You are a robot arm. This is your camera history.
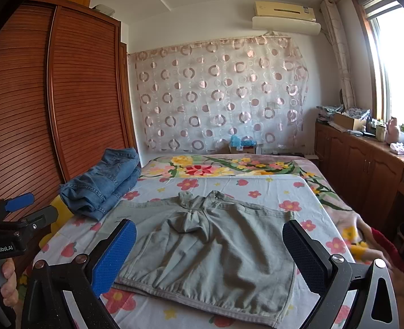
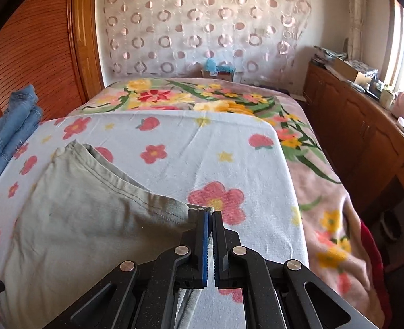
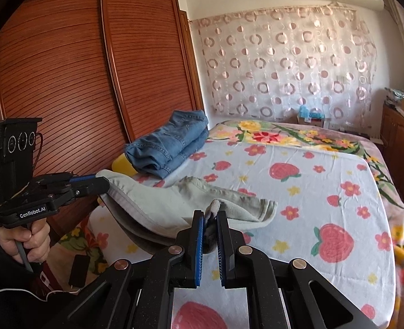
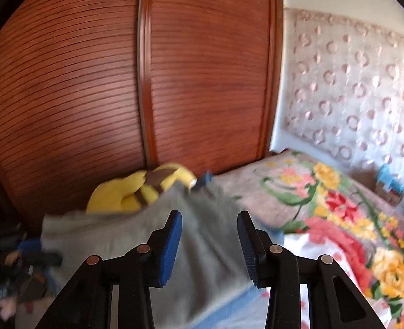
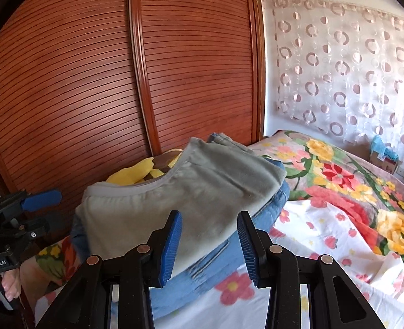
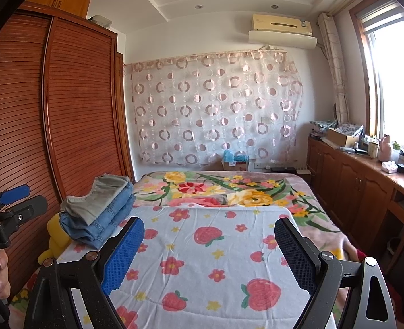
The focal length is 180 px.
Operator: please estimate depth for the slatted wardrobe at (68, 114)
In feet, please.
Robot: roughly 2.4ft
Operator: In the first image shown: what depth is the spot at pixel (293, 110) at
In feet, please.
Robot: roughly 5.3ft
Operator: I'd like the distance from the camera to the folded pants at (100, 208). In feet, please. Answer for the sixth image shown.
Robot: roughly 1.3ft
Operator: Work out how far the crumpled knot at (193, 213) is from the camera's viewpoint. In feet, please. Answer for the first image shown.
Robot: roughly 0.9ft
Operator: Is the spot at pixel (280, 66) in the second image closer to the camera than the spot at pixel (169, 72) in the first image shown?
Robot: yes
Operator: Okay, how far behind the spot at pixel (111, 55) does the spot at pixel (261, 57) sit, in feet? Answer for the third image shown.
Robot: roughly 2.7ft
